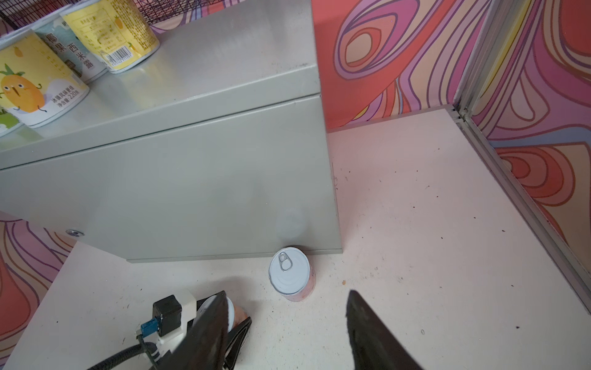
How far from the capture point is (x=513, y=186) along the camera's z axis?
0.413m

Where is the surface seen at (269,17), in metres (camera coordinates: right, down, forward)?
(-0.014, -0.162, 0.214)

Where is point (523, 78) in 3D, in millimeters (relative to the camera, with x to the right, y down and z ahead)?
(458, -190, 395)

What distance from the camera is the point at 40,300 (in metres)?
0.596

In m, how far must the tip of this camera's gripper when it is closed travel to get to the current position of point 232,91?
0.135

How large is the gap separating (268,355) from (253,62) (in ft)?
1.336

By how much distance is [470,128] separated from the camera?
527 mm

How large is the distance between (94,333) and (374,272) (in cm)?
61.4

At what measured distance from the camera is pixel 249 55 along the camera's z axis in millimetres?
174

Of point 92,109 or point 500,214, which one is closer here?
point 92,109

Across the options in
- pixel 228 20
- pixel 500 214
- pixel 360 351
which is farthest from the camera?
pixel 500 214

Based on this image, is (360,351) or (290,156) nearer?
(360,351)

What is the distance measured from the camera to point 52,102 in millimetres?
222

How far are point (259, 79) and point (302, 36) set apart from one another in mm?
55

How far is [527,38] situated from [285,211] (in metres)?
0.534

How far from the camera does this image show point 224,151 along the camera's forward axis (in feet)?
0.666

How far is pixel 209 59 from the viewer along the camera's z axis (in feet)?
0.639

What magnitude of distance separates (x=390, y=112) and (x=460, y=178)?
0.831ft

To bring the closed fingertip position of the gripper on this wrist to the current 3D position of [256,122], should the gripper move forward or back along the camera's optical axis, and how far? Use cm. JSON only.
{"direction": "forward", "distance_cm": 8.0}

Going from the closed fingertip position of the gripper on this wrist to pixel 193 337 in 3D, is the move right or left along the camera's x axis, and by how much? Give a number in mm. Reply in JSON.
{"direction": "left", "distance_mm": 29}

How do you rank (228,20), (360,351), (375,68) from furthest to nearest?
(375,68), (228,20), (360,351)

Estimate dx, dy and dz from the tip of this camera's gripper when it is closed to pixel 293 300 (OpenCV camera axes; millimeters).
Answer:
(20, 145, 279)

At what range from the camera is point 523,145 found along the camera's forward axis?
0.412m

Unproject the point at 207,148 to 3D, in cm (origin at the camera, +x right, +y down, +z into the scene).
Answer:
(-7.3, -3.3, 20.1)

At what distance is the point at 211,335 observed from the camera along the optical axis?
72 mm

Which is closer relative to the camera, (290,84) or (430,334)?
(290,84)

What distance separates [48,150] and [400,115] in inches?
27.46
